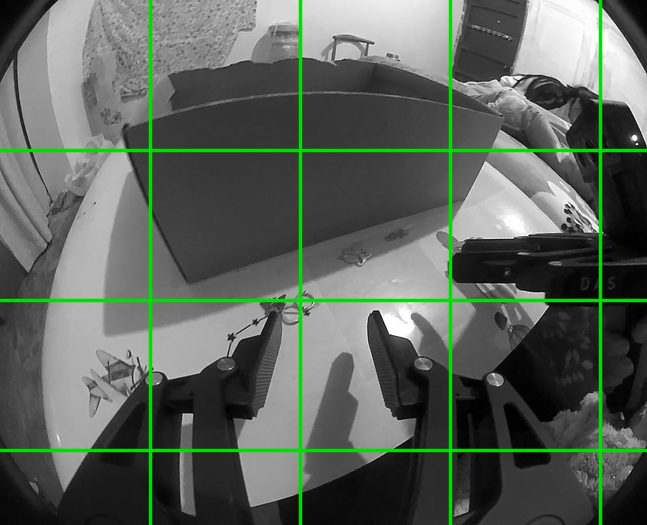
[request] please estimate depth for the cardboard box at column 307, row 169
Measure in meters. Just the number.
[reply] 0.128
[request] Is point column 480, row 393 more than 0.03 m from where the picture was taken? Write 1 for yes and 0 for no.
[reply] 1
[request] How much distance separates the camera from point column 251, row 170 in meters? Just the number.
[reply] 0.113
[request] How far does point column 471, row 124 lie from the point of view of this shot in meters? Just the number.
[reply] 0.154
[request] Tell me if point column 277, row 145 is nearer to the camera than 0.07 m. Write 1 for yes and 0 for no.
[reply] 0
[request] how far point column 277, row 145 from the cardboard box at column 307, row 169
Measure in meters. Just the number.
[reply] 0.025
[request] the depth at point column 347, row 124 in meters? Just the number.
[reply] 0.115
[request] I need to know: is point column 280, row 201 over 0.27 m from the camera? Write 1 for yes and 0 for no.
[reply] 0
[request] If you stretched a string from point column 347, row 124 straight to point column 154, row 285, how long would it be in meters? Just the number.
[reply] 0.164
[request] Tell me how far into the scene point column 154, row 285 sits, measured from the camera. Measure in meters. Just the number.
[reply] 0.146
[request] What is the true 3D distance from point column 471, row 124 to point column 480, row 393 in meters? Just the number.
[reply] 0.191
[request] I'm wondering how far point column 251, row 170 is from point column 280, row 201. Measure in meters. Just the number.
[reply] 0.028
